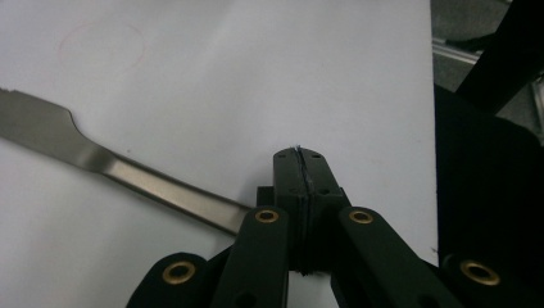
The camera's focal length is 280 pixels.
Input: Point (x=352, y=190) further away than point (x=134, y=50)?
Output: no
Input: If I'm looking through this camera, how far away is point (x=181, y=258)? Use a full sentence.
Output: The distance between the lens and point (x=181, y=258) is 59 millimeters.
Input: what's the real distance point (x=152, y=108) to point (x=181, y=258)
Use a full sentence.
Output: The straight-line distance between point (x=152, y=108) and point (x=181, y=258) is 88 millimeters.
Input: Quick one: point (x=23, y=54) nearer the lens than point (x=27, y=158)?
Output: no
